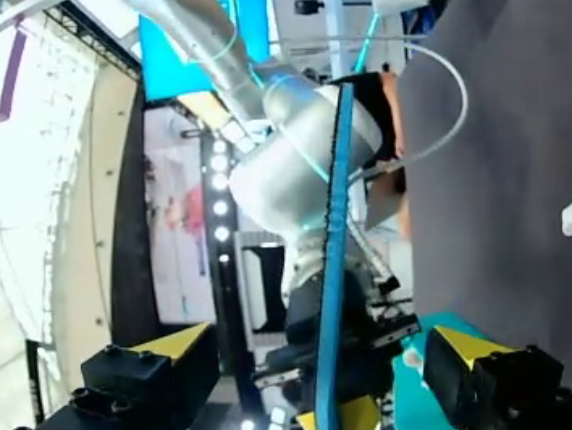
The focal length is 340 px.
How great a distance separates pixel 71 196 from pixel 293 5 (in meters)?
4.42

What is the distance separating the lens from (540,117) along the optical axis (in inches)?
13.06

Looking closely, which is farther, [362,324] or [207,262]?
[207,262]

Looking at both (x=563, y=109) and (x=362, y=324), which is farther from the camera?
(x=563, y=109)

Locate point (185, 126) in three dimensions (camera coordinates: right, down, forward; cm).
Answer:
(-187.9, -158.7, 595.4)

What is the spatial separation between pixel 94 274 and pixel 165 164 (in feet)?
7.71

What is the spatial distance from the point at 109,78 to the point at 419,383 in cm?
638.7

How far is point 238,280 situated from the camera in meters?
6.10

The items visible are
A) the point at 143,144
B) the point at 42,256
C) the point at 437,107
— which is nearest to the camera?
the point at 437,107

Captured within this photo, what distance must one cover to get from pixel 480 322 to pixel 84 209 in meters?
5.78

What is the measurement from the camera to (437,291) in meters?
0.78

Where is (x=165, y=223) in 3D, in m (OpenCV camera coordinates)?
(-2.222, 0.176, 6.036)

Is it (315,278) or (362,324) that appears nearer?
(362,324)

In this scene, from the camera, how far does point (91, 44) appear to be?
4407mm

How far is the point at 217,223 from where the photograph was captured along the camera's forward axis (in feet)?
19.81

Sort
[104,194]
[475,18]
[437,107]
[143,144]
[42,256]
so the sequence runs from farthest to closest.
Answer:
[143,144], [104,194], [42,256], [437,107], [475,18]

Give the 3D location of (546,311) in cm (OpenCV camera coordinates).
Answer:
(34.1, 13.4, 34.4)

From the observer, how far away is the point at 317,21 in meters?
3.70

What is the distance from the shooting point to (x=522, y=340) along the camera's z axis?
400 mm

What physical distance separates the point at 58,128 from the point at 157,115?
2006 mm

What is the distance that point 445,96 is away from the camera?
0.63 meters

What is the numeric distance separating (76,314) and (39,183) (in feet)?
7.23

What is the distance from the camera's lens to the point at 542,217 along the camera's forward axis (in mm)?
355
